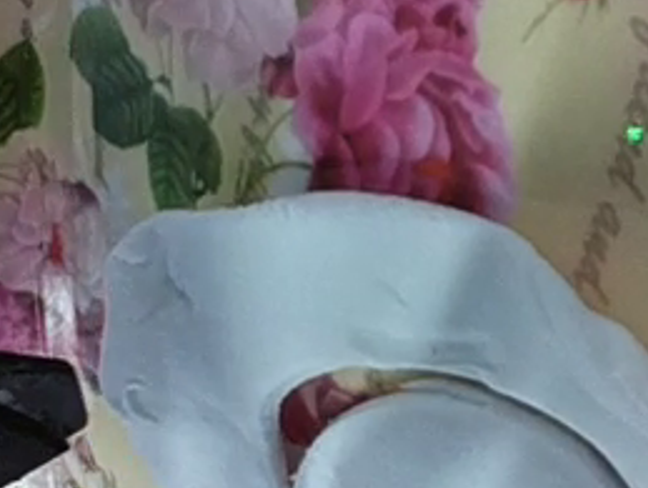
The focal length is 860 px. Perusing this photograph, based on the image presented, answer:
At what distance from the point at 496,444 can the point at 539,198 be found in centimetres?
2.7

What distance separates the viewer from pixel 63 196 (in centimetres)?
14.2

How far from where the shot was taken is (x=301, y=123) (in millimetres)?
99

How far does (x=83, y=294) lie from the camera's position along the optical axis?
0.483ft

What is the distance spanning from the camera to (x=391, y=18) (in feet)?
0.28

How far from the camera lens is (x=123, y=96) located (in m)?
0.12

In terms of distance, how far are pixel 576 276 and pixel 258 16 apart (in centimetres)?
4.7

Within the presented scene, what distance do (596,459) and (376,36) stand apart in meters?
0.05

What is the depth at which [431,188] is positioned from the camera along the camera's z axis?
90mm

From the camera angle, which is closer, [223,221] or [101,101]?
[223,221]

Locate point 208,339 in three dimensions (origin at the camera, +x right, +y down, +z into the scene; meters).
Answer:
(-0.014, 0.012, 0.107)

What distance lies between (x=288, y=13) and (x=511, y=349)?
0.145 ft

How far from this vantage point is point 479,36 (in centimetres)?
8.0

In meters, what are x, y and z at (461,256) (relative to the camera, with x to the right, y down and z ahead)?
(0.014, 0.001, 0.085)

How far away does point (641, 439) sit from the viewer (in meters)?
0.08

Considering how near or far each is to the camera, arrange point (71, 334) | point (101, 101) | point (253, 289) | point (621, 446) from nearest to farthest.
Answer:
point (621, 446), point (253, 289), point (101, 101), point (71, 334)

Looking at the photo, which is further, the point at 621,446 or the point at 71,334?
the point at 71,334

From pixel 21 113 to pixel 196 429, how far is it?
6.5 cm

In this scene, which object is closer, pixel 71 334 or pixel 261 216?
pixel 261 216

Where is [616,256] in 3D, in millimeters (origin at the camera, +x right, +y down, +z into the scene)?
(28, 1, 78)

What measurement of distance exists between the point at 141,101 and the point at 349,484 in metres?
0.06

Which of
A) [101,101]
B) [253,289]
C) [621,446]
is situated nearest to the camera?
[621,446]

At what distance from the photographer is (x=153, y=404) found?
0.11 m
